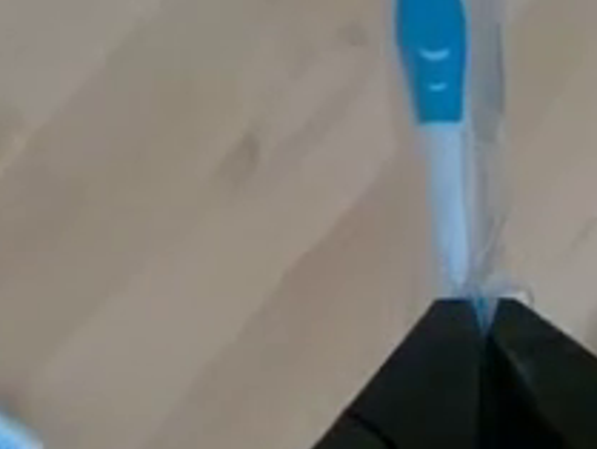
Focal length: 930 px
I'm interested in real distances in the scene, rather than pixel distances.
### I want to know how far the point at (261,87) is from the point at (347,421). A rough figure will do.
about 21 cm

### distance the point at (27,407) and the point at (55,356)
A rough figure will do.
about 2 cm

### What's the camera's distance to the point at (27,407)? A rough figure will do.
about 29 cm

### Find out if the point at (55,356) is farther than 11 cm from the camera
yep

